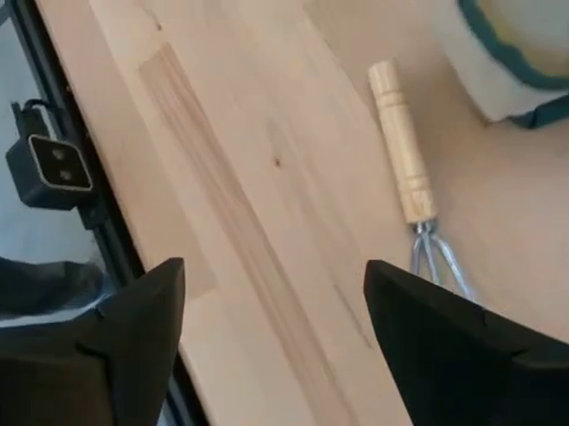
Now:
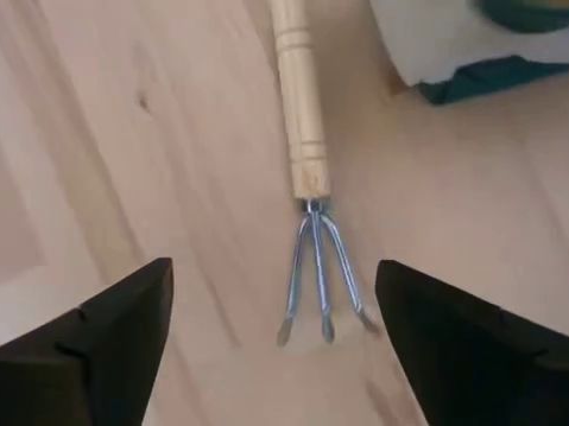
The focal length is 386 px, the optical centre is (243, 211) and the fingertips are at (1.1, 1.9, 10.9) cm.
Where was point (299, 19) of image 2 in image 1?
[393, 84]
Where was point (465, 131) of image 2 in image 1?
[561, 146]
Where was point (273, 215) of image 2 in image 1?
[389, 238]
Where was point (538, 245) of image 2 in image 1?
out of view
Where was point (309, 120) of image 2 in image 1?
[410, 159]
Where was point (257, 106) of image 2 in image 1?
[366, 153]
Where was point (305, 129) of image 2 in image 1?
[408, 167]
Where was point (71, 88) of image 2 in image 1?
[227, 161]
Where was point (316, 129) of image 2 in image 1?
[417, 166]
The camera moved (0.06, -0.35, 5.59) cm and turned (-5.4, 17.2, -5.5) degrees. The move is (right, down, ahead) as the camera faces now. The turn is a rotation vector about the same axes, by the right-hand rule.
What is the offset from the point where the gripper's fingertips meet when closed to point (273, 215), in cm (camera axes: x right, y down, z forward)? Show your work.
Same point in image 1: (389, 238)
Lens distortion: small
Without the rotation = (389, 238) rotated by (5.4, -17.2, 5.5) degrees = (265, 208)
Disparity in x = 265 - 273 = -8 px, too small to triangulate
Depth ≈ 18.1 cm
Right of the camera = (x - centre x) × depth / focal length = (273 - 243) × 18.1 / 386 = 1.4 cm
Down from the camera = (y - centre y) × depth / focal length = (215 - 211) × 18.1 / 386 = 0.2 cm
From the fingertips = (right, down, depth) - fingertips = (1.4, 0.2, 18.1) - (1.1, 1.9, 10.9) = (0.3, -1.7, 7.2) cm
Between the fingers? no
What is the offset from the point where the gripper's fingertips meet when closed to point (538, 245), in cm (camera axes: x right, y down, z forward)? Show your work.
Same point in image 1: out of view, so can't triangulate
Depth ≈ 17.5 cm
Right of the camera ≈ 13.6 cm
Down from the camera ≈ 1.6 cm
From the fingertips = (right, down, depth) - fingertips = (13.6, 1.6, 17.5) - (1.1, 1.9, 10.9) = (12.5, -0.3, 6.6) cm
Between the fingers? no
